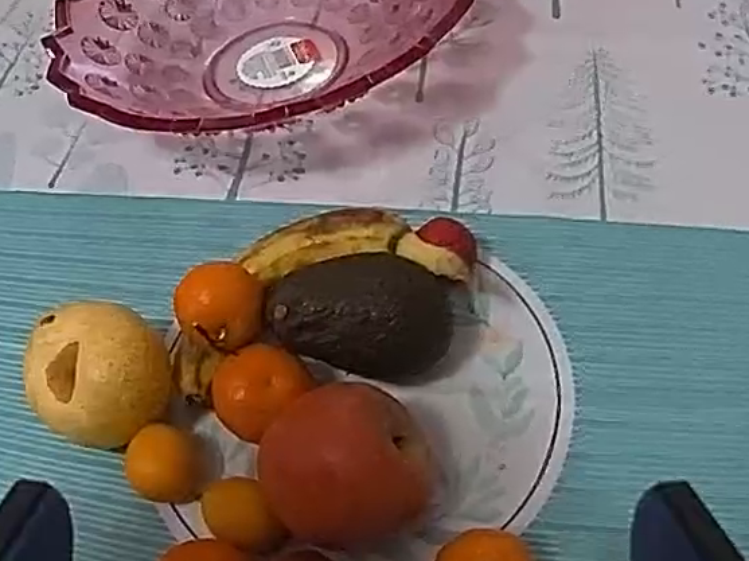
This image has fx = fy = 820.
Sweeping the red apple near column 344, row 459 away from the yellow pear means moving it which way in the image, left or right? right
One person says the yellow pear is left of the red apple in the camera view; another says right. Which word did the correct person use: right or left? left
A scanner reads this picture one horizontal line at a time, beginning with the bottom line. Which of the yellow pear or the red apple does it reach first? the red apple
